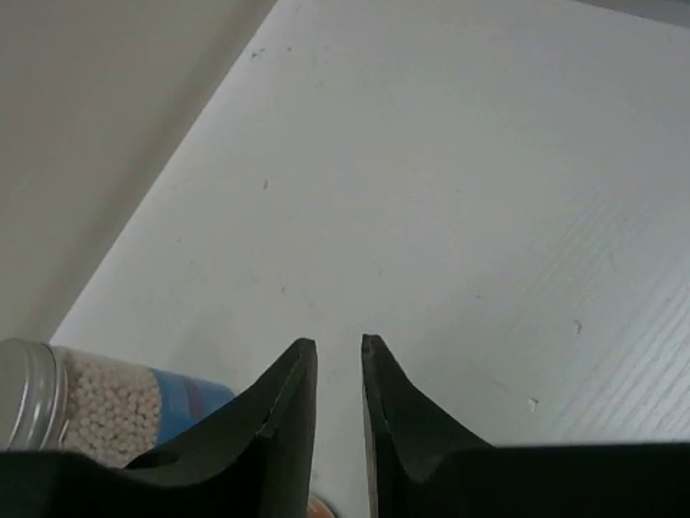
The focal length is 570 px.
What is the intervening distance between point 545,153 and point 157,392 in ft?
0.714

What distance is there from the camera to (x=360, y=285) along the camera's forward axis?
1.058 ft

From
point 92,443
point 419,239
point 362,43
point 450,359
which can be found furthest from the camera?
point 362,43

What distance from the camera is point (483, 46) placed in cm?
33.1

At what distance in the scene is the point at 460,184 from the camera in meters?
0.305

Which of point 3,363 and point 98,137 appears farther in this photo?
point 98,137

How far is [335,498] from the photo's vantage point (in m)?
0.282

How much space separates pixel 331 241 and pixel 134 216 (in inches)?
9.77

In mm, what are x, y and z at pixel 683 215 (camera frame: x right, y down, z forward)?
(141, -18, 230)

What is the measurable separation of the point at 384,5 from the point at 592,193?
0.735ft

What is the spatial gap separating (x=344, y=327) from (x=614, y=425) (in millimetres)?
149

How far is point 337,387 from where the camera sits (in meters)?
0.307

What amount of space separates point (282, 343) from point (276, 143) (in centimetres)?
15.8

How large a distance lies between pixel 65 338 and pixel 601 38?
48.5 cm

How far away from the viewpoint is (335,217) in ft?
1.164

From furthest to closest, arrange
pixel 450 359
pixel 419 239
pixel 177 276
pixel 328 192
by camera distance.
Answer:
1. pixel 177 276
2. pixel 328 192
3. pixel 419 239
4. pixel 450 359

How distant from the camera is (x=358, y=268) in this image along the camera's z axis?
32.8 centimetres

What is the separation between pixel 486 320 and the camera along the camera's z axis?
26.7cm

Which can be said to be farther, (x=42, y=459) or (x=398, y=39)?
(x=398, y=39)

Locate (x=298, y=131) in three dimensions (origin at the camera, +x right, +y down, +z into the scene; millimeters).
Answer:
(-33, -91, 410)

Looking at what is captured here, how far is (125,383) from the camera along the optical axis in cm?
24.3

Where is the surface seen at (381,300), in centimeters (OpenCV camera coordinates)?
(2.0, 2.3, 30.9)

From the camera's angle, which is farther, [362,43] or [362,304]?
[362,43]
